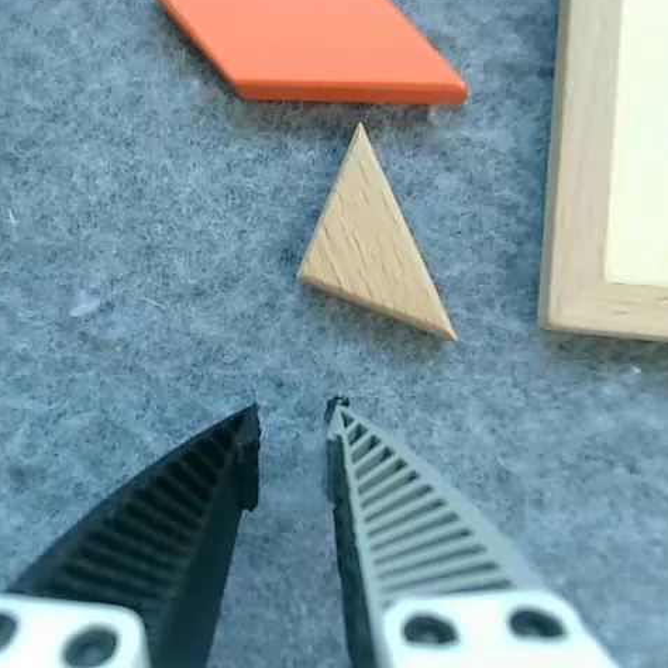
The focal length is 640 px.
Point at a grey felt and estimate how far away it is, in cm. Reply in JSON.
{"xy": [72, 227], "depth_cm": 14.9}
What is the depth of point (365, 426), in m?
0.119
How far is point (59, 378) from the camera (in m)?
0.145
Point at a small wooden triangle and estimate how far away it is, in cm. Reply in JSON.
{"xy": [362, 258], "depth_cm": 12.9}
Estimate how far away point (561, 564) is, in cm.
12.5
